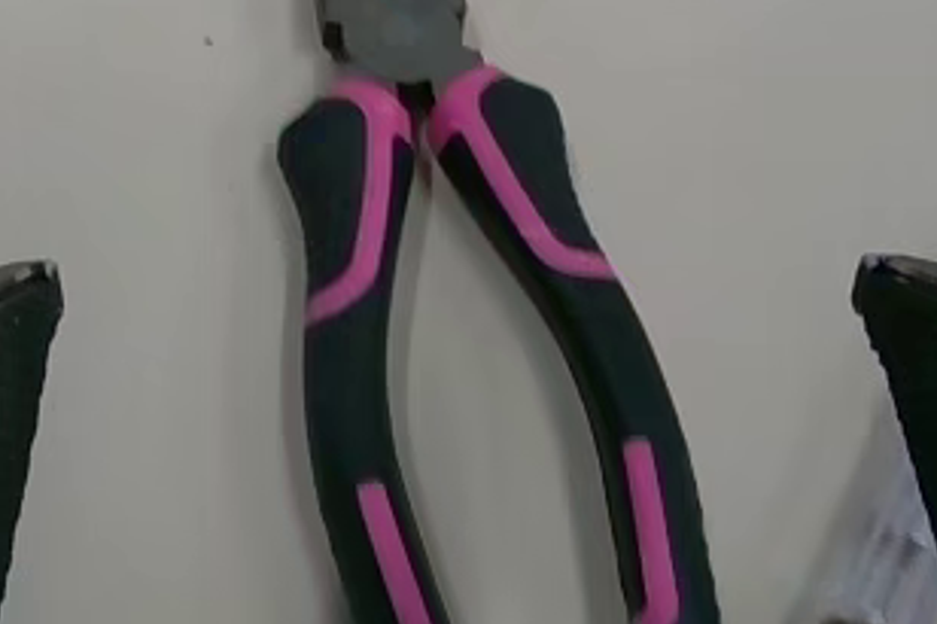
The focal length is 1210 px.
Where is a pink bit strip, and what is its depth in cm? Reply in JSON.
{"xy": [457, 108], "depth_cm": 20.6}
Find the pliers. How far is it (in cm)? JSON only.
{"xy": [390, 1], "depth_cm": 22.4}
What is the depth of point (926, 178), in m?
0.22
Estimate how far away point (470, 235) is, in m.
0.21
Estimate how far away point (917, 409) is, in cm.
9.3
